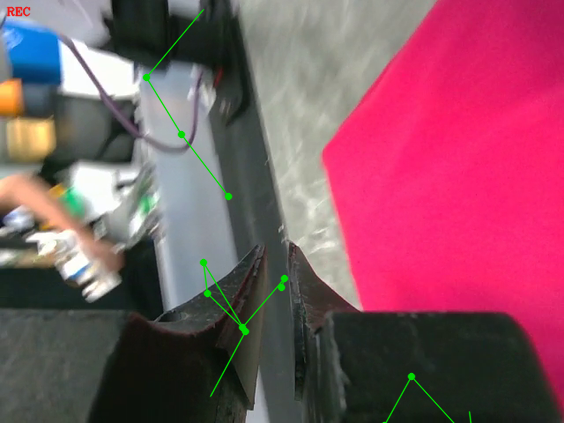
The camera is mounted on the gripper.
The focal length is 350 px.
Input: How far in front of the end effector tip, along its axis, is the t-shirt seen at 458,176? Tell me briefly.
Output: 50 millimeters or so.
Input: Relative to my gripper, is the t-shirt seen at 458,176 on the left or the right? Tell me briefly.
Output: Right, I think.
